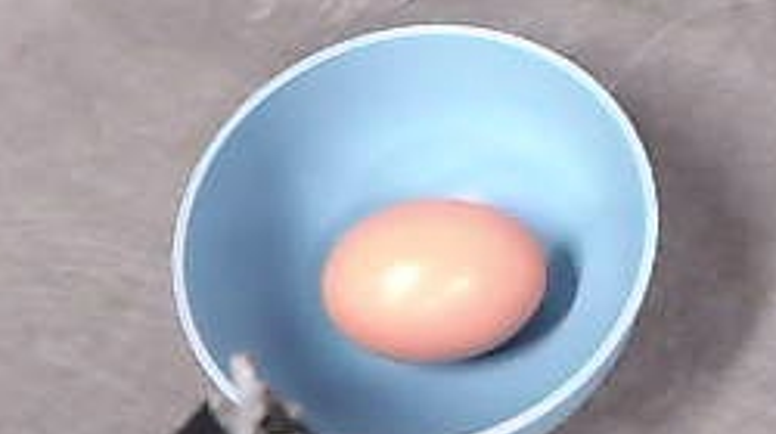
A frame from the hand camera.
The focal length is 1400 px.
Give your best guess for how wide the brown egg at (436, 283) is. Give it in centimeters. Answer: 5.8 cm
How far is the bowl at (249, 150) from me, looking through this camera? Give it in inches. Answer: 15.0 in
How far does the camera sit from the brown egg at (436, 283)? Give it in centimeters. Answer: 34.6 cm
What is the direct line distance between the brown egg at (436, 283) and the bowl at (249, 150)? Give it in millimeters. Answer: 67 mm
